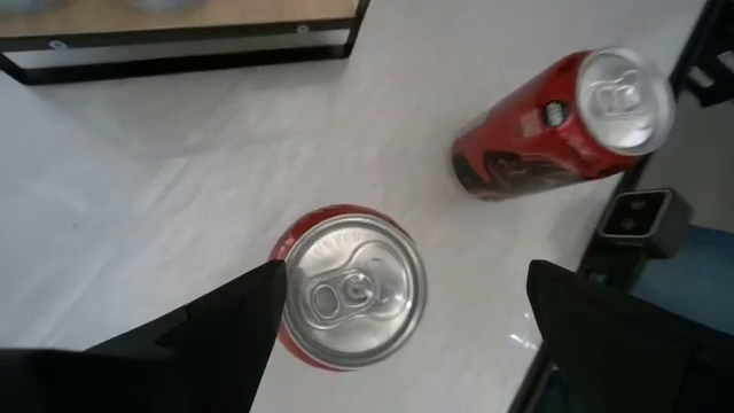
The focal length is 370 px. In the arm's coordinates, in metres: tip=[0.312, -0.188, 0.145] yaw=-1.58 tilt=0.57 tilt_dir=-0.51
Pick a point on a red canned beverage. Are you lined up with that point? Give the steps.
Red canned beverage: at (569, 131)
Going straight down, the gripper lands at: (379, 273)
Gap right in the picture ~ 0.093 m
Gap up in the picture ~ 0.064 m
Picture right, in the arm's axes = (cos(yaw), sin(yaw)) = (cos(-1.58), sin(-1.58)) = (-0.009, -1.000)
Picture up, in the arm's axes = (-sin(yaw), cos(yaw)) = (1.000, -0.009)
Move = gap right * picture right + gap up * picture up = 0.093 * (-0.009, -1.000) + 0.064 * (1.000, -0.009) = (0.063, -0.094) m
New position = tip + move = (0.312, -0.188) + (0.063, -0.094) = (0.375, -0.282) m
Distance to move = sqrt(0.063**2 + (-0.094)**2) = 0.113 m
Lined up (within 0.02 m)? 0.113 >= 0.02, so no
